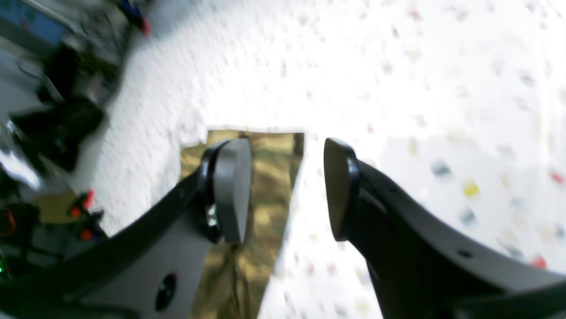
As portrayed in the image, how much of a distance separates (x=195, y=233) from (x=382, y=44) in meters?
0.235

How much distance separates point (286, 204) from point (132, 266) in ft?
0.672

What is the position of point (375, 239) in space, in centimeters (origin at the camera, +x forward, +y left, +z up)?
(7.5, -2.9, -2.5)

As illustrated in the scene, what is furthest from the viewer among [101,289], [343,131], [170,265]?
[343,131]

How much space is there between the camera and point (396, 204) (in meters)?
0.069

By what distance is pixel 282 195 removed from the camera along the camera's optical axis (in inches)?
10.11

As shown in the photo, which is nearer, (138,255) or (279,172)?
(138,255)

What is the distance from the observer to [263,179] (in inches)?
10.66

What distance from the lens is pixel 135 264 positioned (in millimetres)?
53

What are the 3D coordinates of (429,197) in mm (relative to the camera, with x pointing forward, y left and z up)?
(178, -108, -28)

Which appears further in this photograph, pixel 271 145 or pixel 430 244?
pixel 271 145

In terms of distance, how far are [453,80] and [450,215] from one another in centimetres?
10.3

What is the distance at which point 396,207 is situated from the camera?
68mm

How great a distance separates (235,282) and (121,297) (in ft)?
0.782

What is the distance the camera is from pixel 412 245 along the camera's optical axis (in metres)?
0.059

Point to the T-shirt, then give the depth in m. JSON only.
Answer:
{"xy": [271, 177], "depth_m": 0.267}

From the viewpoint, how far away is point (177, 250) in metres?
0.069

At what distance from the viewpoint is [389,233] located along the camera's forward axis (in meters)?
0.068
